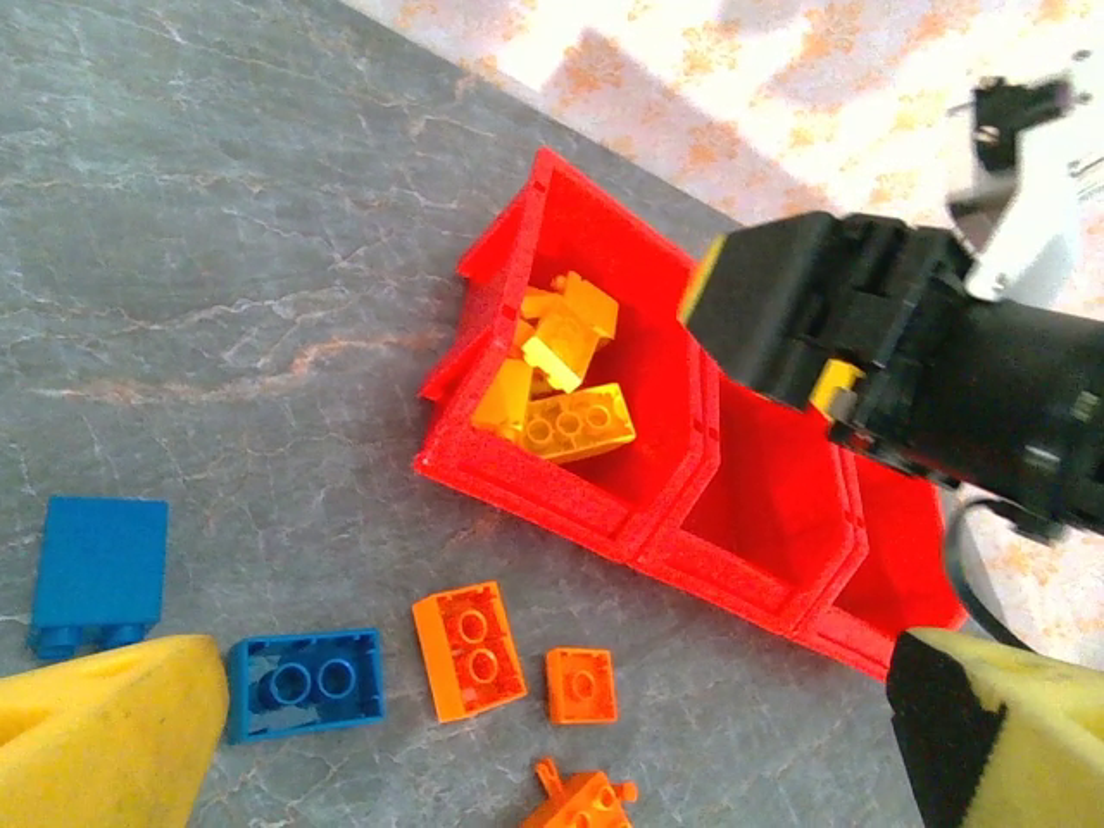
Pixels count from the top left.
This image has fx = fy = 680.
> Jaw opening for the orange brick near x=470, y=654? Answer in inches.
1.4 inches.
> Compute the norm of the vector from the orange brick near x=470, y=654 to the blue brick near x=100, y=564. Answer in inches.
5.3 inches.
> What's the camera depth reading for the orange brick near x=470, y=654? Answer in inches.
10.7 inches.
